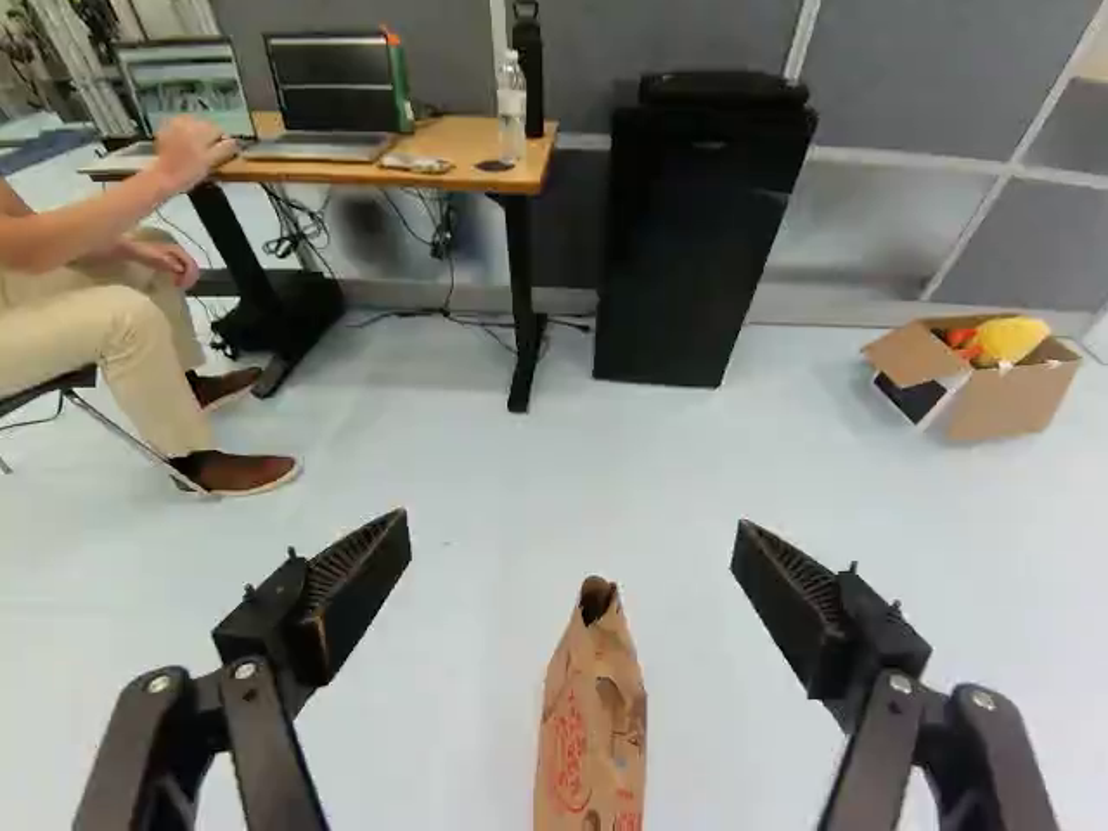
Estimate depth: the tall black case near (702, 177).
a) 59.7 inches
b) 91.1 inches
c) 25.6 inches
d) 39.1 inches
d
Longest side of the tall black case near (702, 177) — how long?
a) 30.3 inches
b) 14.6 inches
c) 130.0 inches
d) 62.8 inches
a
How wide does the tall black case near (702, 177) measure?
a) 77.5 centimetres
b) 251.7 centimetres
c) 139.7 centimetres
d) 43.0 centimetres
d
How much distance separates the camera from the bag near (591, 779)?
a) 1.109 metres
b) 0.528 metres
b
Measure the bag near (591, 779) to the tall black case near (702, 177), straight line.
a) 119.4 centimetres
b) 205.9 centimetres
a
